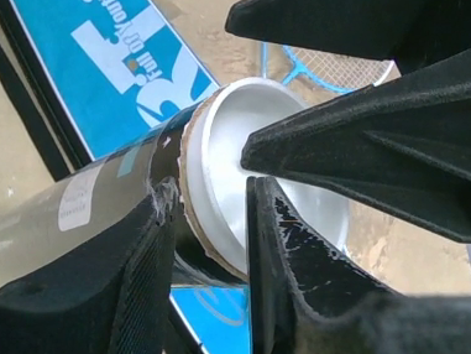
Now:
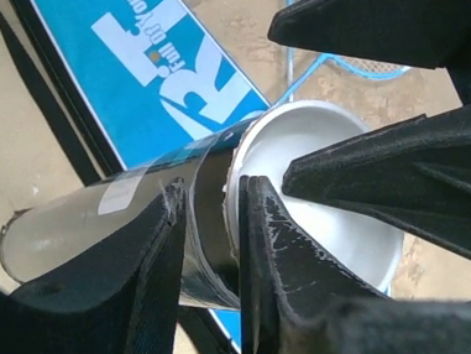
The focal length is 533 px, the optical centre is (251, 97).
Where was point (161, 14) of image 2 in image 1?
[140, 24]
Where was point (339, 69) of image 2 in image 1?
[310, 84]
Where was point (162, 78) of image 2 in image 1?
[139, 86]
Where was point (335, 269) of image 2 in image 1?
on the gripper
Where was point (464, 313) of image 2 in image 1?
on the gripper
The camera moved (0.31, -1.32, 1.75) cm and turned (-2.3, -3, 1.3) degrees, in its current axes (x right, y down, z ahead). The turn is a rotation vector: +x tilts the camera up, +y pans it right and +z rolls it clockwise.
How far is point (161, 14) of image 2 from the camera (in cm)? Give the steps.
Same point in image 1: (140, 24)
Lens distortion: small
Without the rotation = (140, 24) rotated by (2.3, 3, -1.3) degrees = (166, 5)
Shift in y = 5 - 14 = -9 px, too small to triangulate
Depth by eye: about 58.1 cm
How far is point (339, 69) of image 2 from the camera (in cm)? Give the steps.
Same point in image 1: (310, 84)
Lens distortion: small
Without the rotation = (310, 84) rotated by (2.3, 3, -1.3) degrees = (338, 61)
Shift in y = 61 - 69 = -8 px, too small to triangulate
Depth by eye: about 73.9 cm
